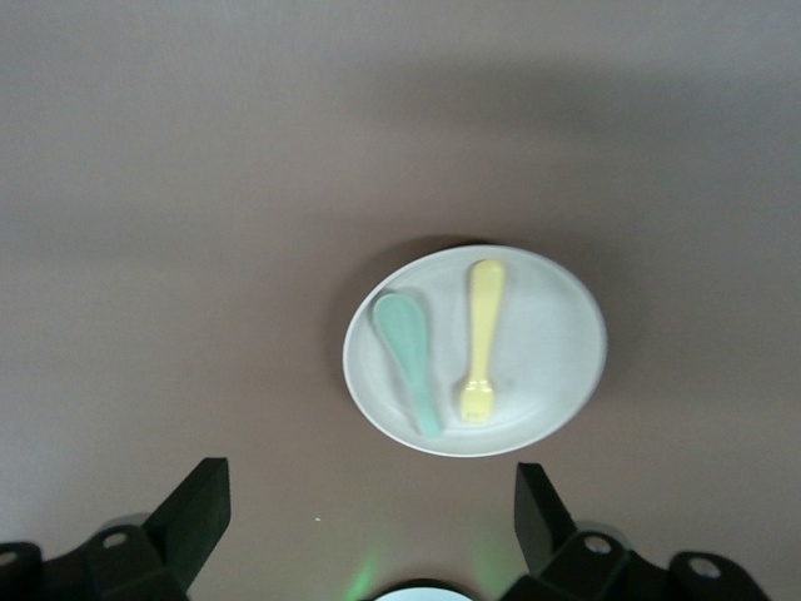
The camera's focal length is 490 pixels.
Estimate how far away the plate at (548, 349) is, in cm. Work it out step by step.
Real size ≈ 20.4 cm
Edges: (343, 351), (605, 351)
Apparent size = 605 - 343 = 262 px
Depth = focal length · real size / apparent size = 490 · 20.4 / 262 = 38.2 cm
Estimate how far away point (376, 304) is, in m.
0.361
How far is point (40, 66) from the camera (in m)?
0.297
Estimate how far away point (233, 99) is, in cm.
30.6
